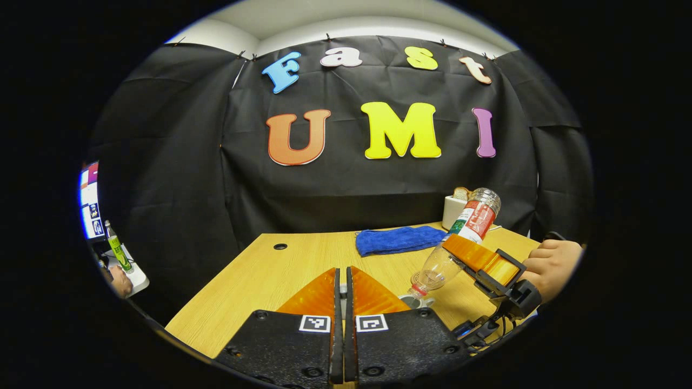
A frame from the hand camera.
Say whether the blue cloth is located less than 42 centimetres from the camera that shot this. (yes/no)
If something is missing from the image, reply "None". No
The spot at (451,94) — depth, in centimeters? Approximately 58.4 centimetres.
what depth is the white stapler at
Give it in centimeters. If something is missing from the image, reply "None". None
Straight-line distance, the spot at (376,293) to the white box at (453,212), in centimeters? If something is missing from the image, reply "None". About 63.8 centimetres.
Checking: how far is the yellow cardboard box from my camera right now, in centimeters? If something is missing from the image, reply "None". None
